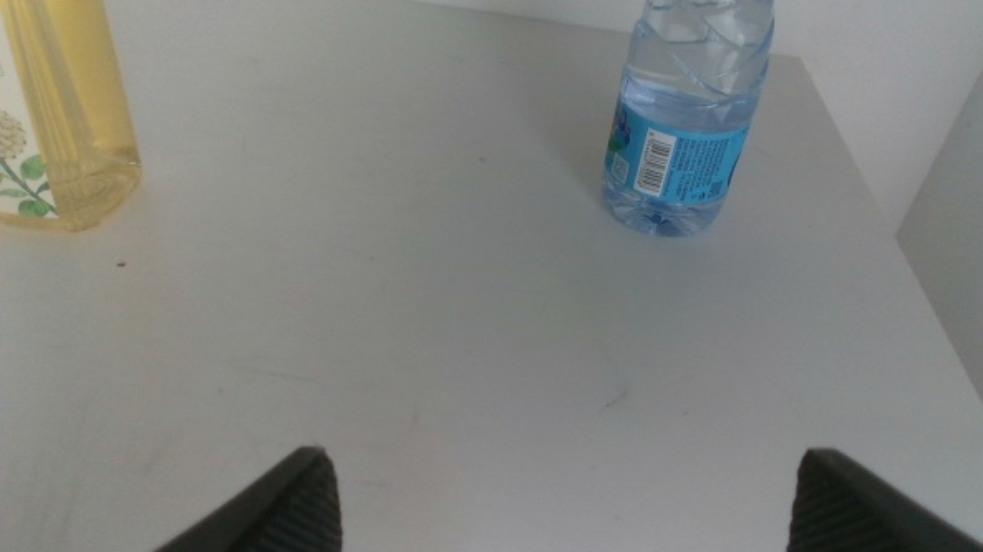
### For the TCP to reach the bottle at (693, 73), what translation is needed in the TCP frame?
right 6.5 cm, up 4.8 cm, forward 24.8 cm

